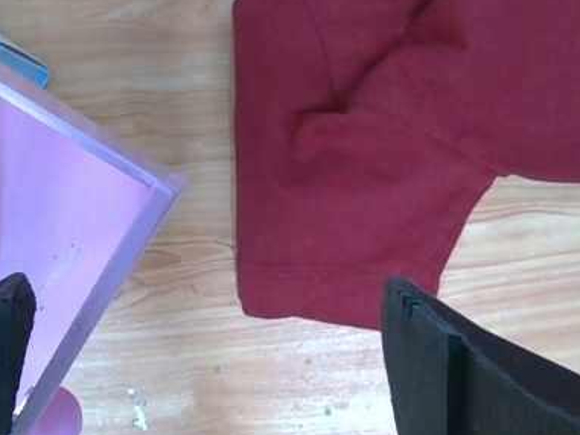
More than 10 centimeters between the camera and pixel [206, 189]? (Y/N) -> Y
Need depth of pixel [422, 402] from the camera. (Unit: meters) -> Maybe 0.118 meters.
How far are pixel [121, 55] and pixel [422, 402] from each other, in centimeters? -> Approximately 29.0 centimeters.
